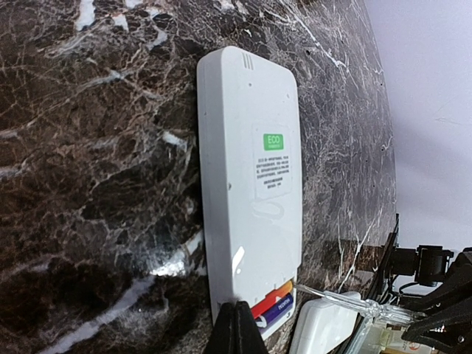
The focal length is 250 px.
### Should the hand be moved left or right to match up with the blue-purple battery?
The blue-purple battery is positioned to the gripper's right.

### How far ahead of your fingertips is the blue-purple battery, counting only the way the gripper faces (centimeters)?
The remaining forward travel before the fingers are even with the blue-purple battery is 2.1 centimetres.

